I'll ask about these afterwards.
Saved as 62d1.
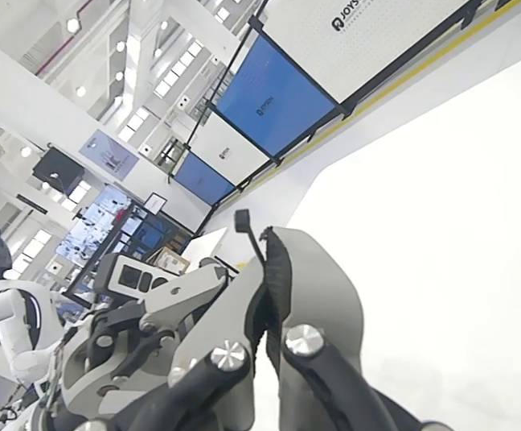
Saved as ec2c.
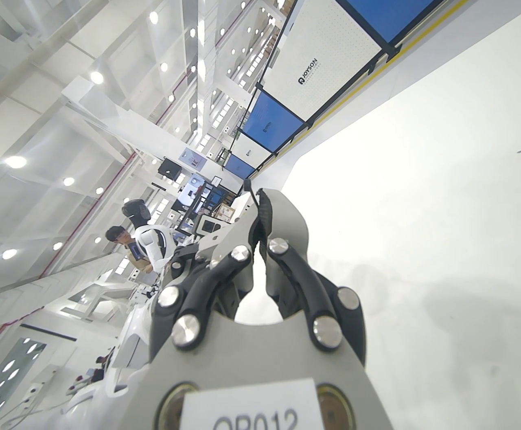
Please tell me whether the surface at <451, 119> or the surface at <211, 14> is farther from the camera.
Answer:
the surface at <211, 14>
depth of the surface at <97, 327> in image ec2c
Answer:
487cm
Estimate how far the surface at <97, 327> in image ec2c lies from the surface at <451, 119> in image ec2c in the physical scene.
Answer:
747cm
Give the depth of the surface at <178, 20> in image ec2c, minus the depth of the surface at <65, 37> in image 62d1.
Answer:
-135cm
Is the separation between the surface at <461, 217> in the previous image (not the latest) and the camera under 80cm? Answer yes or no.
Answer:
yes
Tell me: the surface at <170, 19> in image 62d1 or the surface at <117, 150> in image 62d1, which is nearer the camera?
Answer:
the surface at <117, 150> in image 62d1
